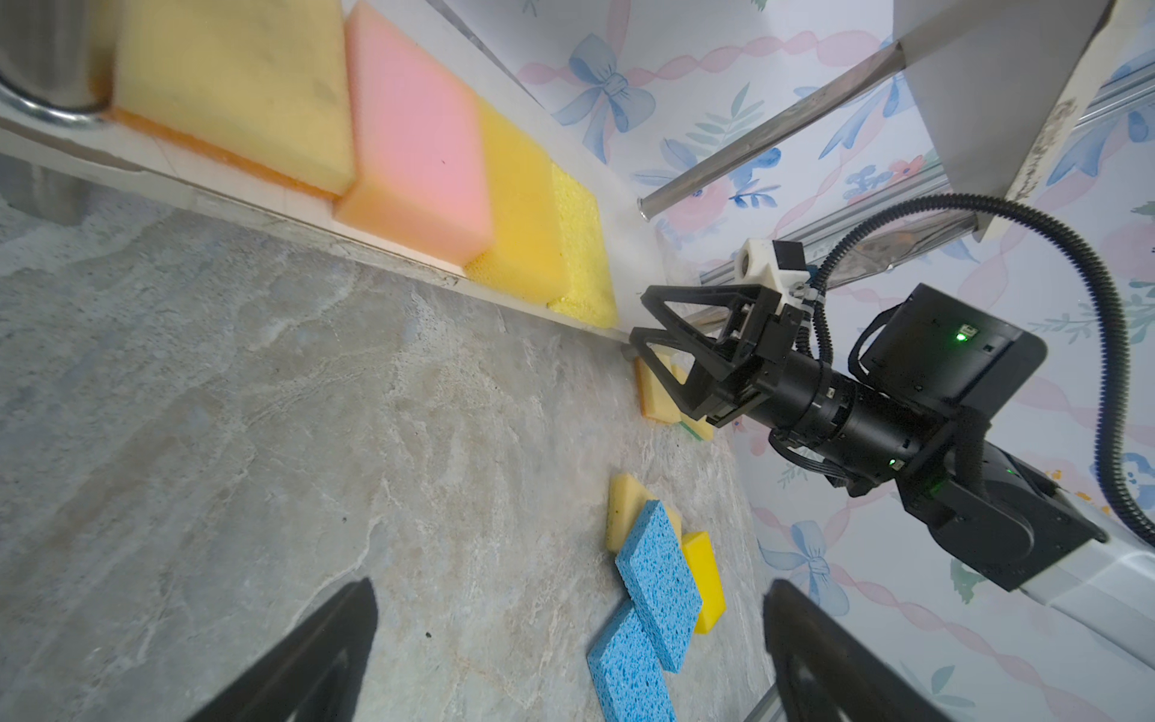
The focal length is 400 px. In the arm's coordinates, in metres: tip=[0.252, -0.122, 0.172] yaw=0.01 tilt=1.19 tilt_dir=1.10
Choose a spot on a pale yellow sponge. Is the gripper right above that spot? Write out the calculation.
Pale yellow sponge: at (587, 304)
Spot straight below the gripper: (295, 609)
Gap right in the image: about 0.118 m
Gap up in the image: about 0.189 m
Image right, in the arm's axes = (cos(yaw), sin(yaw)) = (cos(0.01), sin(0.01)) = (1.000, 0.010)
Image up, in the arm's axes = (-sin(yaw), cos(yaw)) = (-0.010, 1.000)
Move = gap right * image right + gap up * image up = 0.118 * (1.000, 0.010) + 0.189 * (-0.010, 1.000) = (0.116, 0.190) m
New position = tip + move = (0.252, -0.122) + (0.116, 0.190) = (0.368, 0.068) m
Distance to move = sqrt(0.116^2 + 0.190^2) = 0.223 m
Lined up (within 0.02 m)? 0.223 >= 0.02, so no
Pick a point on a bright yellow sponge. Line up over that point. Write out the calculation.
Bright yellow sponge: at (695, 543)
Spot straight below the gripper: (295, 609)
Gap right in the image: about 0.395 m
Gap up in the image: about 0.060 m
Image right, in the arm's axes = (cos(yaw), sin(yaw)) = (cos(0.01), sin(0.01)) = (1.000, 0.010)
Image up, in the arm's axes = (-sin(yaw), cos(yaw)) = (-0.010, 1.000)
Move = gap right * image right + gap up * image up = 0.395 * (1.000, 0.010) + 0.060 * (-0.010, 1.000) = (0.394, 0.064) m
New position = tip + move = (0.252, -0.122) + (0.394, 0.064) = (0.646, -0.058) m
Distance to move = sqrt(0.394^2 + 0.064^2) = 0.399 m
Lined up before the move (within 0.02 m)? 0.399 >= 0.02, so no
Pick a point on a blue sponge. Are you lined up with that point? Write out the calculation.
Blue sponge: at (651, 560)
Spot straight below the gripper: (295, 609)
Gap right in the image: about 0.268 m
Gap up in the image: about 0.033 m
Image right, in the arm's axes = (cos(yaw), sin(yaw)) = (cos(0.01), sin(0.01)) = (1.000, 0.010)
Image up, in the arm's axes = (-sin(yaw), cos(yaw)) = (-0.010, 1.000)
Move = gap right * image right + gap up * image up = 0.268 * (1.000, 0.010) + 0.033 * (-0.010, 1.000) = (0.268, 0.036) m
New position = tip + move = (0.252, -0.122) + (0.268, 0.036) = (0.520, -0.086) m
Distance to move = sqrt(0.268^2 + 0.036^2) = 0.270 m
Lined up (within 0.02 m)? 0.270 >= 0.02, so no
